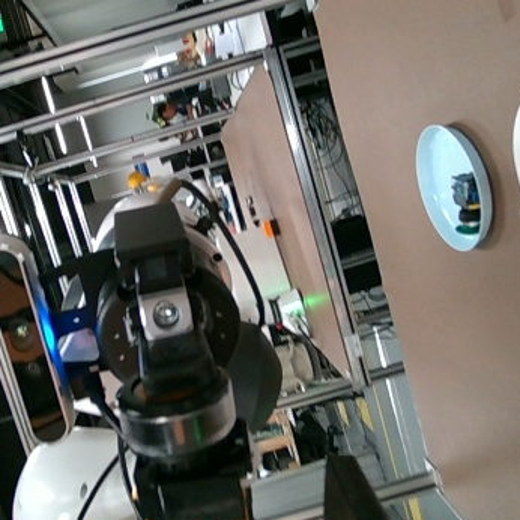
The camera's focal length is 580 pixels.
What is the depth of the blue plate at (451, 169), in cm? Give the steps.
Real span ≈ 18.0 cm
Opposite edges: (439, 125), (470, 249)
Apparent span = √((470 − 439)² + (249 − 125)²) = 128 px
Depth = focal length × real span / apparent span = 580 × 18.0 / 128 = 81.6 cm
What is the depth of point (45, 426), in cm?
32.5
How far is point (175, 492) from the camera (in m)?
0.192
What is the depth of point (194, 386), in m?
0.189
